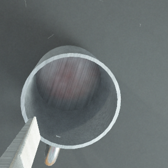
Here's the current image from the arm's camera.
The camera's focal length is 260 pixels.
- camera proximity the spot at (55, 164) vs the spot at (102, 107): the spot at (102, 107)
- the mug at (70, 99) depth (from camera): 32.5 cm
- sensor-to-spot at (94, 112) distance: 29.0 cm
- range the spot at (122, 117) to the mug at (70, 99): 7.3 cm
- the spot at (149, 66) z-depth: 32.9 cm
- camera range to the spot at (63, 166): 34.7 cm
